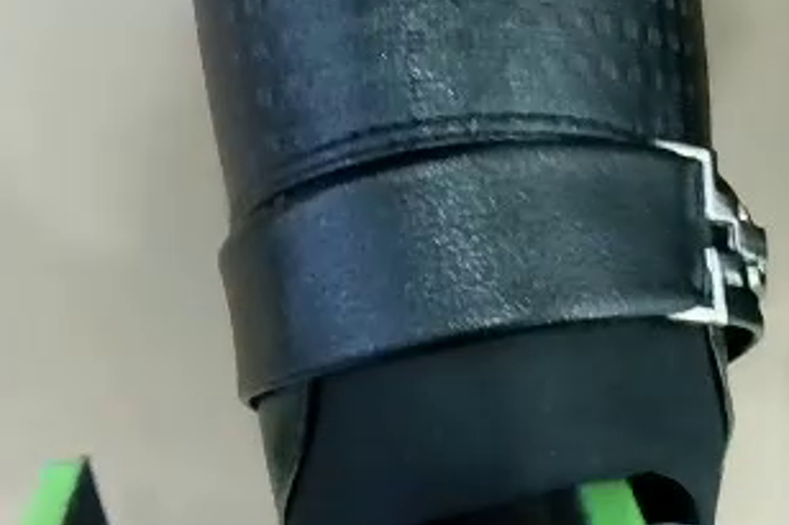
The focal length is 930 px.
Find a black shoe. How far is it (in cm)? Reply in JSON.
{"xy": [490, 262], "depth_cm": 10.8}
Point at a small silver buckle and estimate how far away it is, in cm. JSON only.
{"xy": [733, 257], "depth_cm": 11.9}
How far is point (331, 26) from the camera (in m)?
0.116
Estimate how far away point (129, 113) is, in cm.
18.6
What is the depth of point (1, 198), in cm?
19.3
